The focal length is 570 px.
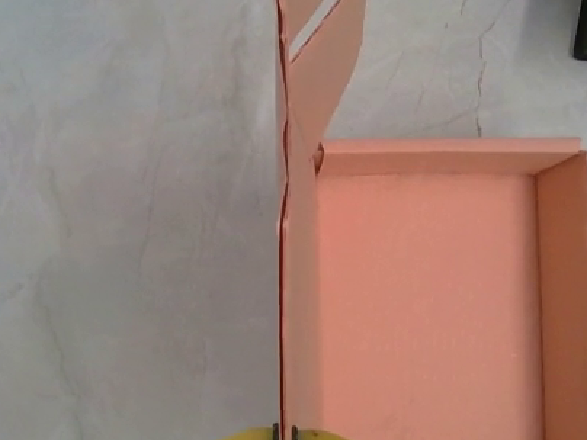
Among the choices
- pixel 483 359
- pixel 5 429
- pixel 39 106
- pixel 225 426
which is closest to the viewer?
pixel 483 359

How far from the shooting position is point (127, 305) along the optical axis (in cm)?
29.5

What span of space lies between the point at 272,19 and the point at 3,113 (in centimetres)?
16.2

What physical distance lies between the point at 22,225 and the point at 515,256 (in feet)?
0.837

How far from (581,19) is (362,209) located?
0.135m

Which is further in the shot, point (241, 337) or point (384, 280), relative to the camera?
point (241, 337)

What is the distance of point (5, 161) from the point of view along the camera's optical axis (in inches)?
12.60

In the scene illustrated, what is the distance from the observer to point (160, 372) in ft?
0.941

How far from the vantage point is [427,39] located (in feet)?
0.934

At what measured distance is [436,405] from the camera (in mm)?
246

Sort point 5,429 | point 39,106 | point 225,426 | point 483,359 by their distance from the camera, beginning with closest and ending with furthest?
point 483,359, point 225,426, point 5,429, point 39,106

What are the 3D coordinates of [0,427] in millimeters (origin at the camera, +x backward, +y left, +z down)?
(-299, 159, 113)

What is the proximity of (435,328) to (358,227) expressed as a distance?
0.184 ft

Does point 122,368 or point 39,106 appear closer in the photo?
point 122,368

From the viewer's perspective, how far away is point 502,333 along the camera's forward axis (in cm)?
24.8

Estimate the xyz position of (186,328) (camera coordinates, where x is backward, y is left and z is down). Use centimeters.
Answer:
(-28.7, 5.4, 5.6)

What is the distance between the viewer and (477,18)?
282mm

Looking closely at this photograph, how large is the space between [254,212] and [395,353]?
98 mm

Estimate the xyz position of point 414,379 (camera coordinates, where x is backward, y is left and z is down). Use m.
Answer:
(-0.248, -0.053, 0.070)

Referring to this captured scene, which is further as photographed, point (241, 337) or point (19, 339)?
point (19, 339)

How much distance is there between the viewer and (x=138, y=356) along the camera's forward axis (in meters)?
0.290

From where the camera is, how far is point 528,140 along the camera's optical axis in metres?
0.227

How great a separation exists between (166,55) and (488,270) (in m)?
0.199
